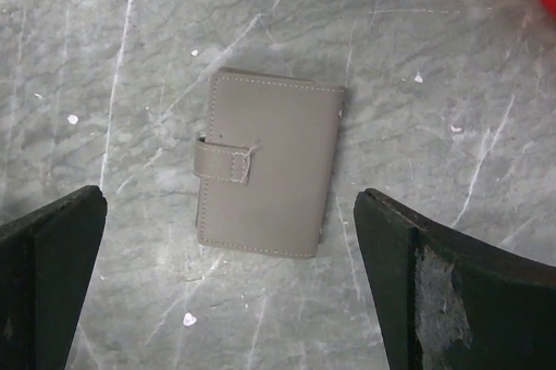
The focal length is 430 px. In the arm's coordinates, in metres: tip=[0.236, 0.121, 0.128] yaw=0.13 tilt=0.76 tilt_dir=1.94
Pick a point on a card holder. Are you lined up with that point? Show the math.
Card holder: at (264, 153)
Spot straight below the gripper: (278, 150)
Offset right in the picture ≈ -0.007 m
Offset up in the picture ≈ -0.002 m
Picture right, in the arm's axes = (cos(yaw), sin(yaw)) = (cos(0.13), sin(0.13)) = (0.992, 0.130)
Picture up, in the arm's axes = (-sin(yaw), cos(yaw)) = (-0.130, 0.992)
Move = offset right * picture right + offset up * picture up = -0.007 * (0.992, 0.130) + (-0.002) * (-0.130, 0.992) = (-0.007, -0.003) m
Goal = tip + move = (0.236, 0.121) + (-0.007, -0.003) = (0.229, 0.118) m
Length of the move = sqrt((-0.007)^2 + (-0.003)^2) = 0.008 m
Lined up (within 0.02 m)? 0.008 < 0.02, so yes
